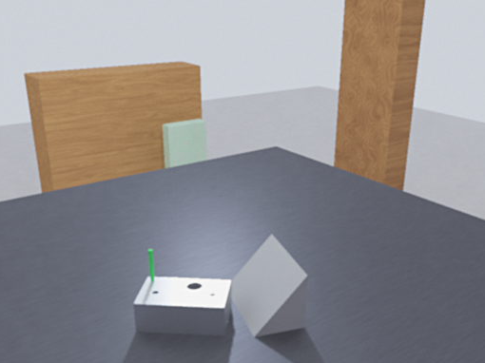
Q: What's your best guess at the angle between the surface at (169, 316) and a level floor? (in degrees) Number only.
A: 90
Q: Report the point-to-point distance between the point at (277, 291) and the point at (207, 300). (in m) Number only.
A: 0.071
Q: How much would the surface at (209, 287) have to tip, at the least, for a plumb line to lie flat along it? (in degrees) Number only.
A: 90
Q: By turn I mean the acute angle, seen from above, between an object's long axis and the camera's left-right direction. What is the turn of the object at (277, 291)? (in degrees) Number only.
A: 73
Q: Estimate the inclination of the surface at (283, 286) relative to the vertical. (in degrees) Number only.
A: 42
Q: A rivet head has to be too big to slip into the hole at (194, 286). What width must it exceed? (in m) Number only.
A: 0.017
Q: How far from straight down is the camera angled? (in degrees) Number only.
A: 71
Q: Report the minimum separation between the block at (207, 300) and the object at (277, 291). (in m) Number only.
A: 0.005
